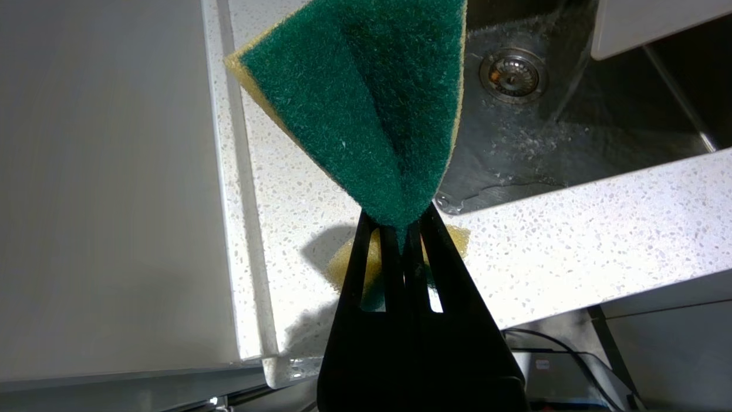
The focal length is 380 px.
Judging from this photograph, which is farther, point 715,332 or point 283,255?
point 715,332

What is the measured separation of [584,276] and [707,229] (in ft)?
0.384

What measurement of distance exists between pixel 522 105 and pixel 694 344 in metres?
0.576

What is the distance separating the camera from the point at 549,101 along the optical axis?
0.642 metres

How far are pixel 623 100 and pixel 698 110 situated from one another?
0.104 m

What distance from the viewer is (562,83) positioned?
2.148ft

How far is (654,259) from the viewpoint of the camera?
315 millimetres

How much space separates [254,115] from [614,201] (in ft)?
1.126

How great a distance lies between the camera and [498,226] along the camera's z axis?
332 millimetres

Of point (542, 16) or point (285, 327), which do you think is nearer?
point (285, 327)

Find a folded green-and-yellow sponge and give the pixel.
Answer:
(366, 94)

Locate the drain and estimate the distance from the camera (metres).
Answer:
(512,73), 0.667 metres

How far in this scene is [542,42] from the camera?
697mm

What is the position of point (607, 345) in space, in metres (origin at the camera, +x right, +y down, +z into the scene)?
(0.637, 0.370, 0.990)

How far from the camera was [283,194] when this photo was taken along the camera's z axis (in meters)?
0.352

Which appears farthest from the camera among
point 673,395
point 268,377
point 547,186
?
point 673,395

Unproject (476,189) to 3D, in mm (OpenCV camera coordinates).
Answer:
(171, -26, 590)

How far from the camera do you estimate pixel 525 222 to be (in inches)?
13.10

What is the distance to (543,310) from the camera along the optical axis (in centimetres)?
30.4
